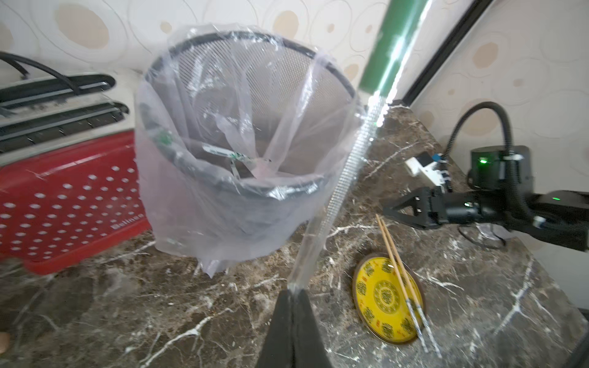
Q: is the camera less than 16 cm away from the red perforated box at (63, 204)
A: No.
Q: how far is it the yellow dish at (379, 296) to the point at (495, 16)
Give it in cm. Digits only.
A: 73.2
Q: Between the point at (89, 205) and the point at (198, 84), how far is it, in cm? Digits only.
A: 20.6
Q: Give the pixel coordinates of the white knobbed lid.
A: Not in the image.
Q: what is distance of the point at (296, 310) to the camera
Give it in cm. Digits only.
A: 7.9
